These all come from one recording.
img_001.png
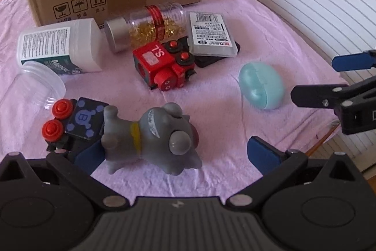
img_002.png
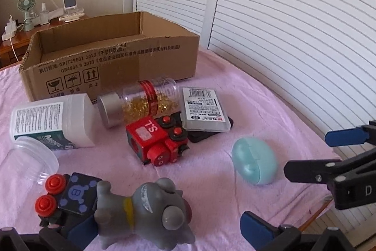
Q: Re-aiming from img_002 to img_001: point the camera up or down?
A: Down
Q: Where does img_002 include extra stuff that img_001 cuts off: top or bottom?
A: Top
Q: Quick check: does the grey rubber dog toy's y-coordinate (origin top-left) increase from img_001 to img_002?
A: Yes
